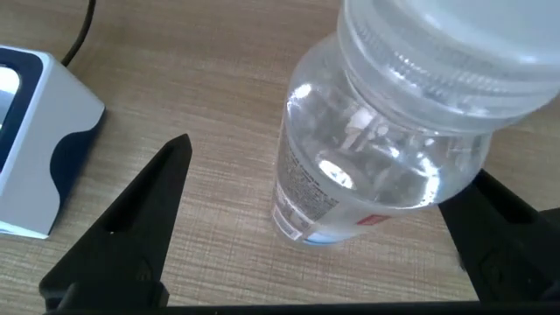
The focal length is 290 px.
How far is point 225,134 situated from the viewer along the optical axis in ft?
0.849

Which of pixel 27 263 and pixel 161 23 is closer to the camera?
pixel 27 263

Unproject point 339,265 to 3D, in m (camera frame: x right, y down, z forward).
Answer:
(0.048, 0.087, 0.227)

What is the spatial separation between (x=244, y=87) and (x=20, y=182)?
18.3cm

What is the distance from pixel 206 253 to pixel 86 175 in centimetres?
11.8

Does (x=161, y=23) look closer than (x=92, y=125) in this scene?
No

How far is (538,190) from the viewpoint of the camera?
10.39 inches

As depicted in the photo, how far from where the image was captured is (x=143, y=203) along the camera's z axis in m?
0.084

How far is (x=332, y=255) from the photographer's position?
230mm

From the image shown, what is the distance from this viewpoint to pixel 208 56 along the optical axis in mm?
289

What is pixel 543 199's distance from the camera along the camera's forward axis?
26.1cm

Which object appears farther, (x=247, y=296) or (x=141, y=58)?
(x=141, y=58)

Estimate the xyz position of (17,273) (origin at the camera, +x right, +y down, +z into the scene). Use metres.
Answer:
(-0.184, 0.083, 0.201)

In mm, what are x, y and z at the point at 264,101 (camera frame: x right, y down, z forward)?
(-14, -53, 276)

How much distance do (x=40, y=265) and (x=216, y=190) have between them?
134 millimetres

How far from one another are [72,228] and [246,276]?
13.7 cm

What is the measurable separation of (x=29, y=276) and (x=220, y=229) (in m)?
0.135

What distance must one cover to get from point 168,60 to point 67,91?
106 mm

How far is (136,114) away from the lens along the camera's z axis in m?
0.257

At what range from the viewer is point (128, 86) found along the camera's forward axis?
0.875ft

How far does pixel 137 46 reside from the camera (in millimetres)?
284
